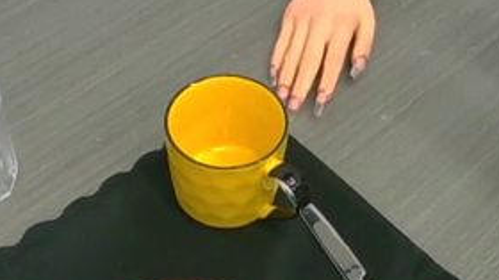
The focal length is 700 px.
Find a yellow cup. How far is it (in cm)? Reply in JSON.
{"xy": [225, 122], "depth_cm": 55.1}
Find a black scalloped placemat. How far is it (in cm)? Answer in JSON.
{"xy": [125, 238], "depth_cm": 53.7}
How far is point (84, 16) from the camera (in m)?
0.679
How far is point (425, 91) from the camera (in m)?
0.636
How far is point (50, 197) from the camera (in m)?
0.564
